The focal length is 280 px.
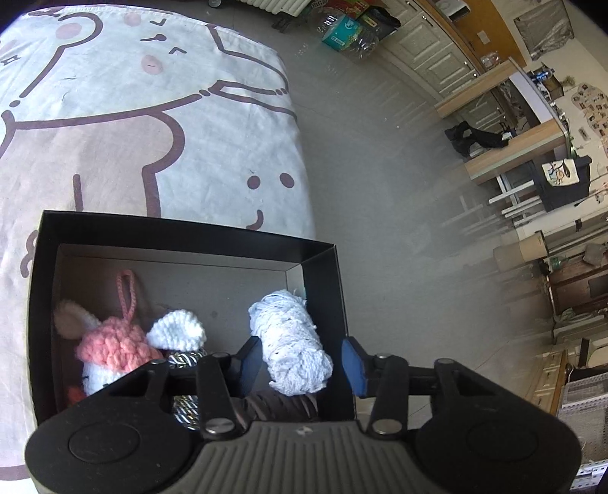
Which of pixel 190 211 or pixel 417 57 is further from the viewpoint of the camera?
pixel 417 57

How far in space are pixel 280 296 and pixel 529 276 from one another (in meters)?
2.610

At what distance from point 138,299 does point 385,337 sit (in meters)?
0.517

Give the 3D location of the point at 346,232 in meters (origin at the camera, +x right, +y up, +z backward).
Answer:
(0.094, 0.098, -0.604)

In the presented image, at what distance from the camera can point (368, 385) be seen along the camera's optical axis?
9.9 cm

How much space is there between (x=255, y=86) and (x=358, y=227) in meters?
0.394

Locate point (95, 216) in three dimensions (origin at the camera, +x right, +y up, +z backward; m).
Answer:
(-0.109, 0.032, -0.118)

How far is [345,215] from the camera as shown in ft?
2.034

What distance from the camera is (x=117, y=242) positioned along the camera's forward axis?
0.152m

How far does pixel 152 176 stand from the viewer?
211 millimetres

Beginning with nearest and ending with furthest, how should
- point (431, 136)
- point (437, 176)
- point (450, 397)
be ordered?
point (450, 397)
point (437, 176)
point (431, 136)

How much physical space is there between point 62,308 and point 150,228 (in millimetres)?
77

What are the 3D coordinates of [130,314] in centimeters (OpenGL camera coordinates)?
(-10.8, -2.3, -15.4)

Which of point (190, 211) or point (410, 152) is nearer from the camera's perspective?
point (190, 211)

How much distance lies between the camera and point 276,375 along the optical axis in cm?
19.2

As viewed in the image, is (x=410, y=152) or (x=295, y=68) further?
(x=410, y=152)

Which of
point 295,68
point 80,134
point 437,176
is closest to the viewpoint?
point 80,134

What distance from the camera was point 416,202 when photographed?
0.857 m

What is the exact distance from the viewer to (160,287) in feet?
0.630

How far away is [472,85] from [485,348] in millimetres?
1670

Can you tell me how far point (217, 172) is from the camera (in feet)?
0.825

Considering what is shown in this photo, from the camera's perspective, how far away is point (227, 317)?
0.718 ft

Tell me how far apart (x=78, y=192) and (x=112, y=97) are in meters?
0.122
